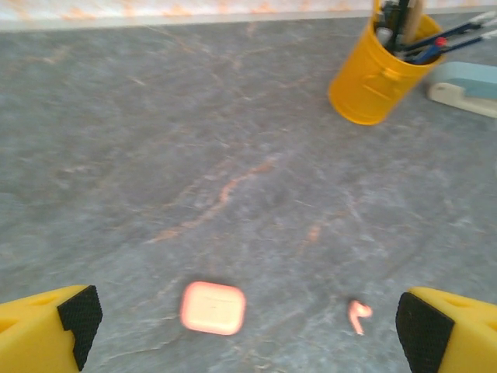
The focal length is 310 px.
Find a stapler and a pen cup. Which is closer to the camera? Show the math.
Stapler: pixel (464, 85), depth ≈ 43.5 cm
Pen cup: pixel (373, 79), depth ≈ 35.4 cm
Comparison: 35.4 < 43.5
Closer to the camera: pen cup
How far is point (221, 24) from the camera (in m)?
0.464
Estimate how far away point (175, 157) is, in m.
0.367
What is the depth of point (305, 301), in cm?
32.6
